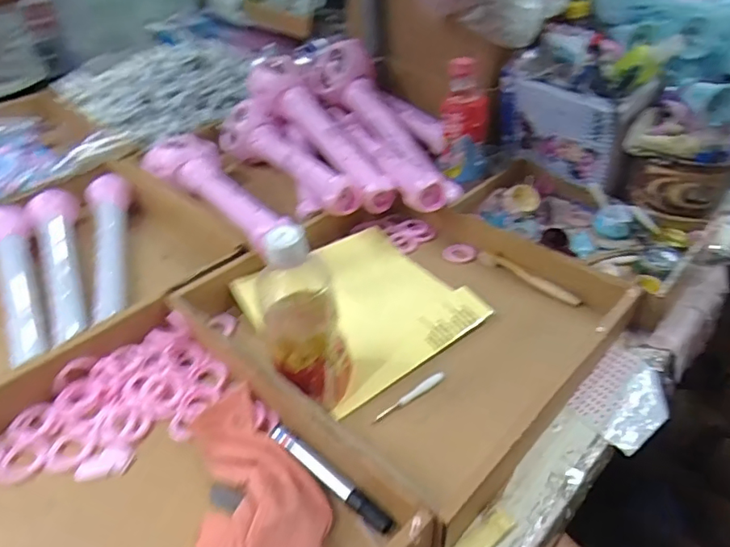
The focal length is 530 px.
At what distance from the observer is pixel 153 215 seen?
0.77 m

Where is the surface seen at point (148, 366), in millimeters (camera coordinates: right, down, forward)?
(-216, 94, 553)

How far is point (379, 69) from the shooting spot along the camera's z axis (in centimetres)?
89.7

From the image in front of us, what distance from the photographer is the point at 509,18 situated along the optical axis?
679 mm

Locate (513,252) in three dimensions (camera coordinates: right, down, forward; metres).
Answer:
(0.186, -0.026, 0.651)

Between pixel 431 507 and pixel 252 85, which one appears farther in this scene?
pixel 252 85

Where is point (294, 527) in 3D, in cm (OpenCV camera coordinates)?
(-5.1, 18.4, 39.2)

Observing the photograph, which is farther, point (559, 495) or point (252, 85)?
point (252, 85)

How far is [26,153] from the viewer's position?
0.89 meters

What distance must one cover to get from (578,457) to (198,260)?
0.50 meters

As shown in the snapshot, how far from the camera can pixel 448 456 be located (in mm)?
469

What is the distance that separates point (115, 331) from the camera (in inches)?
22.11

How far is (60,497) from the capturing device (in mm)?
471

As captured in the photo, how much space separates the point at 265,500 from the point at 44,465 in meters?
0.22

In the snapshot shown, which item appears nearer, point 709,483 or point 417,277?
point 417,277

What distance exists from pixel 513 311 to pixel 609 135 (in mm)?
270

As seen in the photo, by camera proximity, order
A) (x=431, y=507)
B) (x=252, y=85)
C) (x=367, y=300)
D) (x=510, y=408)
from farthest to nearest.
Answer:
(x=252, y=85) > (x=367, y=300) > (x=510, y=408) > (x=431, y=507)

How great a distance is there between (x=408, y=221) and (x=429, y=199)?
9.0 centimetres

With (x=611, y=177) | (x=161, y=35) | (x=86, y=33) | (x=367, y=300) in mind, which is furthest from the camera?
(x=86, y=33)

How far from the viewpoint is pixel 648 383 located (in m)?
0.52

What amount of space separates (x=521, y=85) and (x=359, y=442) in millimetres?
535

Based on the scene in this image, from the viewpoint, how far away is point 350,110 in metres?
0.83

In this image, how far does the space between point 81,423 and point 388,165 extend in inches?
18.07
